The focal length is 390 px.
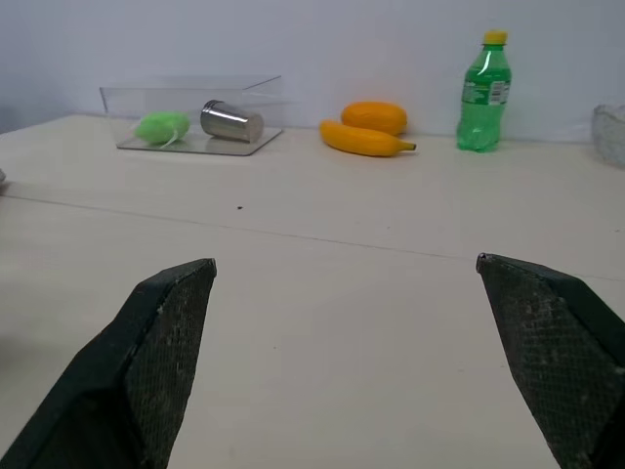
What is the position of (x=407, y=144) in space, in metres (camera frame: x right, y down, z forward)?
(0.147, -0.132, 0.565)

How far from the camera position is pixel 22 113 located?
2.856 ft

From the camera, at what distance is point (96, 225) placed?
383 mm

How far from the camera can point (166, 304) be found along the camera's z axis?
0.07 metres

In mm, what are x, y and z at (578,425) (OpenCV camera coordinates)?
(46, 33, 65)

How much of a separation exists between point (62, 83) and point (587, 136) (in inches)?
39.21

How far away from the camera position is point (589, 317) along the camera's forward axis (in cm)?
6.6

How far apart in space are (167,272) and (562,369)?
8.1 centimetres

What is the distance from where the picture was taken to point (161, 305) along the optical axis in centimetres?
7.0

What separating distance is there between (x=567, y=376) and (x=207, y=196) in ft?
1.35

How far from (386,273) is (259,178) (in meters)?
0.25

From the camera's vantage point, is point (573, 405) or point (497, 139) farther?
point (497, 139)

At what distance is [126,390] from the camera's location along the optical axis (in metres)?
0.06

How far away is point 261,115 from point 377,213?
0.32 metres

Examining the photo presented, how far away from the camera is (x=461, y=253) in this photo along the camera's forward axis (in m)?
0.33

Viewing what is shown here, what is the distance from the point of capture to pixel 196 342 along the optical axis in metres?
0.09

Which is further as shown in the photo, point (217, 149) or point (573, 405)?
point (217, 149)

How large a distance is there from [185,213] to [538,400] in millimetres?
377

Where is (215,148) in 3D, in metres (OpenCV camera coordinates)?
(-0.144, -0.134, 0.599)

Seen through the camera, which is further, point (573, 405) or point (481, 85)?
point (481, 85)

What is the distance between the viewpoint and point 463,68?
0.60 metres

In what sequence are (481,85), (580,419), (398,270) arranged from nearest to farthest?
1. (580,419)
2. (398,270)
3. (481,85)

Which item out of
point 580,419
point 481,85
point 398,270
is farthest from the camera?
point 481,85
